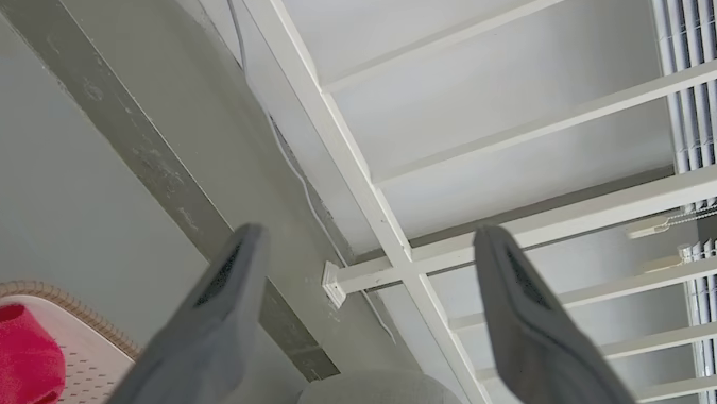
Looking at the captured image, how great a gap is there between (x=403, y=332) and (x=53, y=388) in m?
1.054

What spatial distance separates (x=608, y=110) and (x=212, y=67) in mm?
629

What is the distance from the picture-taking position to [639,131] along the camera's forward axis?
1.058 m

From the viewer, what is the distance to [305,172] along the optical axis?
112.1 centimetres

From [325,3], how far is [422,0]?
0.176m

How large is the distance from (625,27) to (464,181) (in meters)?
0.423

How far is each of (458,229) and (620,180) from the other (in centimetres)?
36.5

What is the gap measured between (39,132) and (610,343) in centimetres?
110.5

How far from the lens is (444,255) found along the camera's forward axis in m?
0.970

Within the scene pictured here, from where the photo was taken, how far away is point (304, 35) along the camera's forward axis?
39.26 inches

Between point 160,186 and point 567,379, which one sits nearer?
point 567,379

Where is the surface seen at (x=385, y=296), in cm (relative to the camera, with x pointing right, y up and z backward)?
(6.7, -23.8, -131.6)

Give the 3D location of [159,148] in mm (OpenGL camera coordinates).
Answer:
(-270, 73, -707)

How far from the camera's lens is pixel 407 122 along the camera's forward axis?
1.092 m

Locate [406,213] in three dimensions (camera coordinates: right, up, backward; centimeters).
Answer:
(11.2, -2.6, -122.9)

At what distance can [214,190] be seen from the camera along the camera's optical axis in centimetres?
77.2

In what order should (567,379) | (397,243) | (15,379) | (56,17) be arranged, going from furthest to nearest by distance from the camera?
1. (397,243)
2. (56,17)
3. (15,379)
4. (567,379)

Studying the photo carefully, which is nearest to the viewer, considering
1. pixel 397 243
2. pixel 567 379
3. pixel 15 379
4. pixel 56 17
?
pixel 567 379

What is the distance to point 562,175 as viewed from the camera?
1.135m

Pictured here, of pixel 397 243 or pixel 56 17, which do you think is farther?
pixel 397 243

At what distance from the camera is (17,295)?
0.385 meters

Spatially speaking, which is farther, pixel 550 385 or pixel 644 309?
pixel 644 309

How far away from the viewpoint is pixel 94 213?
64.4cm
